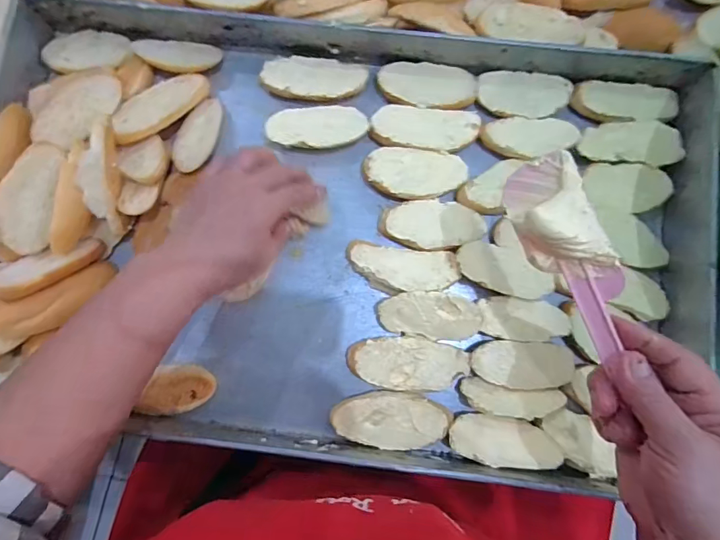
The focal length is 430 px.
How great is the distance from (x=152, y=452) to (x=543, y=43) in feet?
1.668

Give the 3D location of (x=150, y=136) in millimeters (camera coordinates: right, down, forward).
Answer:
(-185, -117, 372)

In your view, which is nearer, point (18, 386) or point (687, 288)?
point (18, 386)

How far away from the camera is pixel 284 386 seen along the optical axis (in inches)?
15.07

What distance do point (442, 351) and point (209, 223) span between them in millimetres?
216

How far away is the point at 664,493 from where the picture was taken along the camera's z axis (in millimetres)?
239

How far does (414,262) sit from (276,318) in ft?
0.436

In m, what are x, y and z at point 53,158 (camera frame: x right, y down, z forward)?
(-0.246, -0.089, 0.336)

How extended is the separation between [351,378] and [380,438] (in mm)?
55

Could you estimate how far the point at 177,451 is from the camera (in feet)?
1.276

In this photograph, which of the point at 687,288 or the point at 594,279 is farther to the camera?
the point at 687,288

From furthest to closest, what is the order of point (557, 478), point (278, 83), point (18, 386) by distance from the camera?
point (278, 83)
point (557, 478)
point (18, 386)

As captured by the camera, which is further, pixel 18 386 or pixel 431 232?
pixel 431 232

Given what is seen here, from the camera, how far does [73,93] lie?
1.170 feet

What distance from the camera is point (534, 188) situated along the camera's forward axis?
275mm

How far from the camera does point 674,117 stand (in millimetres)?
405

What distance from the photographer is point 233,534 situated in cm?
21.0

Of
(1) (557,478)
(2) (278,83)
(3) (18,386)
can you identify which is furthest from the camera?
(2) (278,83)

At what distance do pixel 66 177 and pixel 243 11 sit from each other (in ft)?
0.676

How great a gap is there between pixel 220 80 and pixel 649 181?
1.335 feet

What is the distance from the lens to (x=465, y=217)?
1.281 ft

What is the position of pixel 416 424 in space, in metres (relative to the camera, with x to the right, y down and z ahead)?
(0.046, 0.129, 0.365)

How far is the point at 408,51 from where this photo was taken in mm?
392
